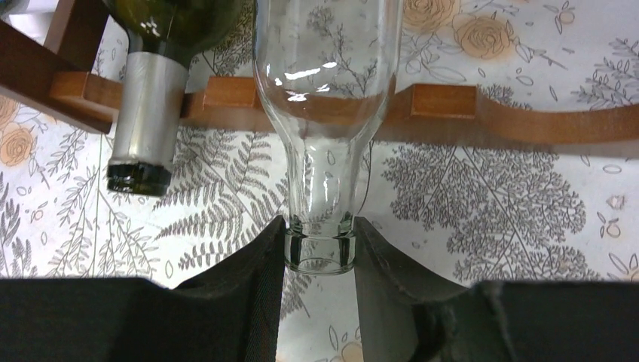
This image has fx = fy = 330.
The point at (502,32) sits 0.181 meters from the camera.
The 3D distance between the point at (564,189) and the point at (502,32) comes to 0.093 meters.
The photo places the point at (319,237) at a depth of 0.128 meters.
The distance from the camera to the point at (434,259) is 0.159 meters.
